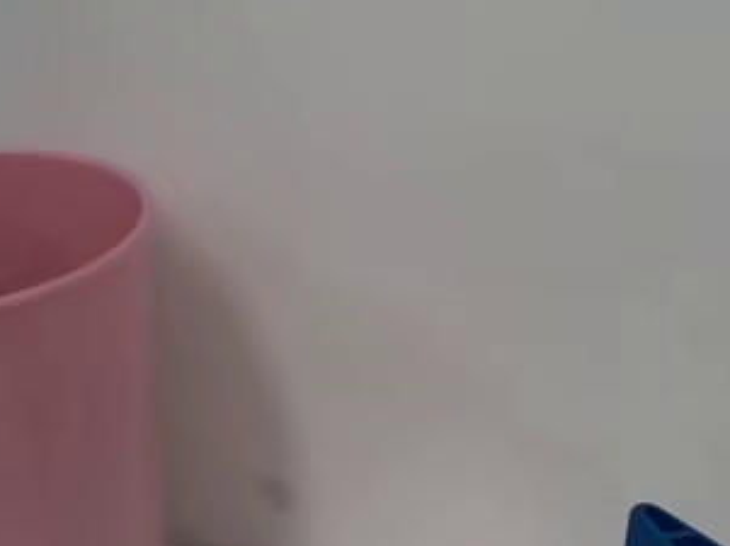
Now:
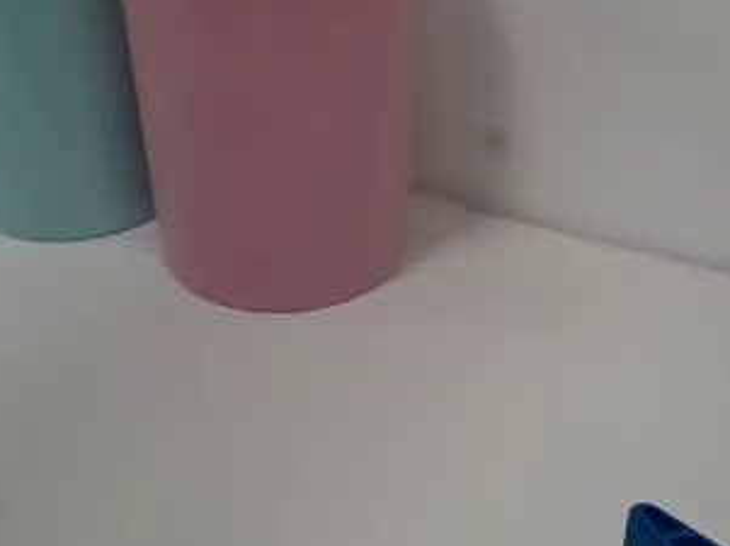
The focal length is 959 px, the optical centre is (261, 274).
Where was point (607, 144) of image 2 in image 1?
[407, 504]
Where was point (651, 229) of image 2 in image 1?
out of view
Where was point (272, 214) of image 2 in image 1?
out of view
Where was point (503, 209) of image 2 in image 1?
out of view
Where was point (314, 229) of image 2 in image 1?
out of view
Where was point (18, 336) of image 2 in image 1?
out of view
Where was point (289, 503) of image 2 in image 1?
out of view
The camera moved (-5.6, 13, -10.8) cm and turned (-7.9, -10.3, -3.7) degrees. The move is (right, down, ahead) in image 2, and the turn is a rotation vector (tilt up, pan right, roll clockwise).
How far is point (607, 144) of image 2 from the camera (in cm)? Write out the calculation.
In image 1: (407, 504)
Lens distortion: small
Without the rotation = (407, 504) rotated by (7.9, 10.3, 3.7) degrees = (573, 389)
Disparity in y = 389 - 144 = 245 px
Pixels from centre = 389 - 274 = 115 px
Depth = (focal length · move down - pixels from centre · move ahead) / disparity = (959 · 13 - 115 · (-10.8)) / 245 = (12467 - (-1242)) / 245 = 13709 / 245 = 56.0 cm
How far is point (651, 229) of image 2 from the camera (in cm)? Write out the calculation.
In image 1: out of view, so can't triangulate
Estimated depth ≈ 56.3 cm
